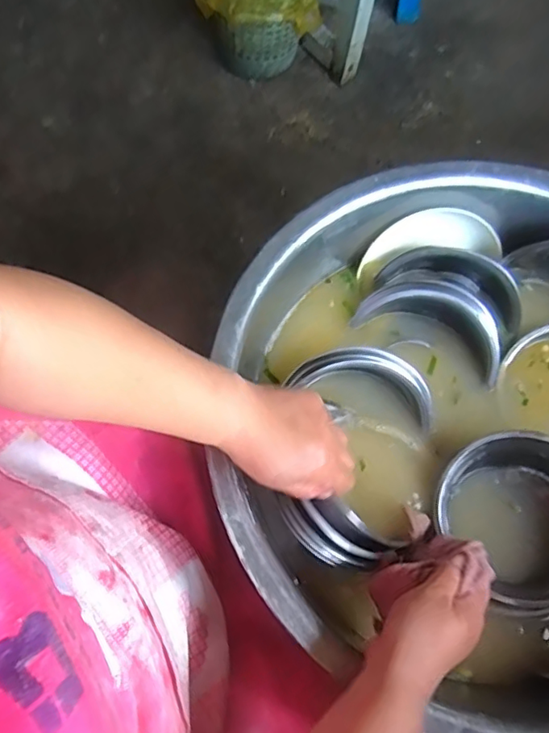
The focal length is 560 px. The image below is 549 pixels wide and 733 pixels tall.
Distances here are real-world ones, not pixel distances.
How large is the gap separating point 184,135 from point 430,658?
1389 millimetres

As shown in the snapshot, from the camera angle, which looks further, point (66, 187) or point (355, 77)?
point (355, 77)

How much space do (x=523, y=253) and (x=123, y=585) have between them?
565mm

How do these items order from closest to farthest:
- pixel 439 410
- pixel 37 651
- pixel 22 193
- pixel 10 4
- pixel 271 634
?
pixel 37 651 < pixel 271 634 < pixel 439 410 < pixel 22 193 < pixel 10 4

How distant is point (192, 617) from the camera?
1.689ft

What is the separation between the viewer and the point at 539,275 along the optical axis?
0.711 meters

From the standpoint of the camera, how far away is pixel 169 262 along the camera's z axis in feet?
4.813

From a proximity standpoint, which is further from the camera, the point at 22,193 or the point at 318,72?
the point at 318,72

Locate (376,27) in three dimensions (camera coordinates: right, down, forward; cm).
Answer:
(28.7, -96.5, 165.8)

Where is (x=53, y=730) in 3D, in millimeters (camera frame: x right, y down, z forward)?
(-87, 142, 210)

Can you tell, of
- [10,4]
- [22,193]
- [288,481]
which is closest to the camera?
[288,481]

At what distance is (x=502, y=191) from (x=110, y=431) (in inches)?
19.71

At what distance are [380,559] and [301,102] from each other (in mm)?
1339

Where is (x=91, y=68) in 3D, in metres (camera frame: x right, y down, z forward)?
(-0.495, -0.799, 1.512)

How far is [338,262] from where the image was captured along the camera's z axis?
26.77 inches

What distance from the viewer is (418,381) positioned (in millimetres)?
604

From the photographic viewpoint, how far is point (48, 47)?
1.468m

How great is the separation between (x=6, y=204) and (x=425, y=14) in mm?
1311

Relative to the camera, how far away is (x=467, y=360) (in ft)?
2.139

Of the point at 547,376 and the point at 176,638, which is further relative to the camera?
the point at 547,376

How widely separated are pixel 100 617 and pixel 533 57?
184.6cm

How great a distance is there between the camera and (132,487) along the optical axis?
0.574 meters

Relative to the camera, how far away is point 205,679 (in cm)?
48.4
